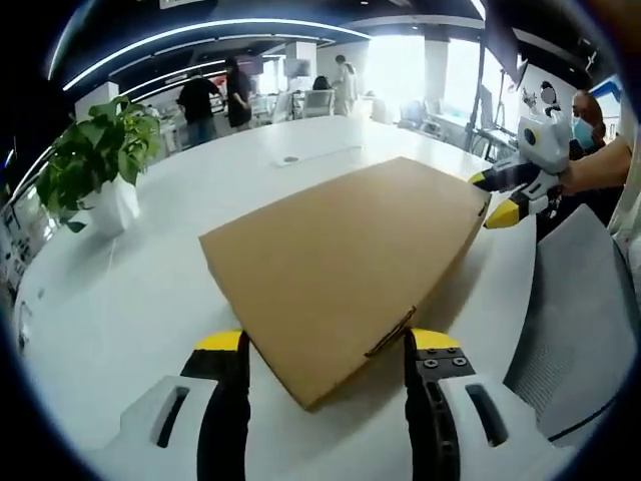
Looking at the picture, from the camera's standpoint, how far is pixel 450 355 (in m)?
0.073

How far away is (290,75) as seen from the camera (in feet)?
9.361

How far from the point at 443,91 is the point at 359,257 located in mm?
5268

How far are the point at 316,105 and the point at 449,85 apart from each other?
10.573 ft

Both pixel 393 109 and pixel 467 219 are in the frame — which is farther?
pixel 393 109

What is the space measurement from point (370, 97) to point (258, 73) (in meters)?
2.594

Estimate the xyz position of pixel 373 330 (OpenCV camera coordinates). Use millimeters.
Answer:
(22, 45, 97)

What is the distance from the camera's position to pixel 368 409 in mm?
134

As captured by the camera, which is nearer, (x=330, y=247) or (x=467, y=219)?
(x=330, y=247)

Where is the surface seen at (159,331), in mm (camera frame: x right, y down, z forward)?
(-198, 109, 172)

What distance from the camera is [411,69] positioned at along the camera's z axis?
353.2 cm

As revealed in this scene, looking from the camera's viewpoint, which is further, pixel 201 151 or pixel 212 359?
pixel 201 151

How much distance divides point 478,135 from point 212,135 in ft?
9.232

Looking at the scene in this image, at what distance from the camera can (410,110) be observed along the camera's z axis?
240.4cm

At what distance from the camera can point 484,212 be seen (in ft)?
0.631

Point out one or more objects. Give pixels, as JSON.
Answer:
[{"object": "white pot", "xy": [118, 207]}]

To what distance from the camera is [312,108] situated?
104.18 inches

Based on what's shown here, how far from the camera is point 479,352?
0.159 metres
